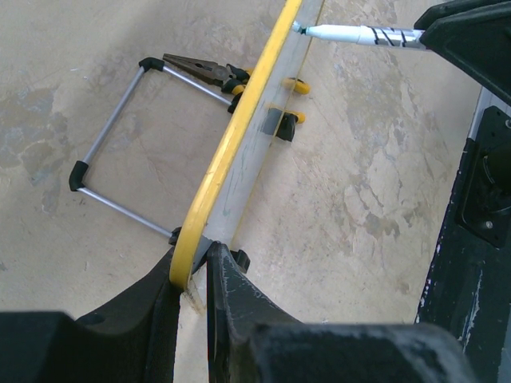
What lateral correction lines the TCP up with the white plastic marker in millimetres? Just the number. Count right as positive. 98
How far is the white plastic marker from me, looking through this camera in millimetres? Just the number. 182
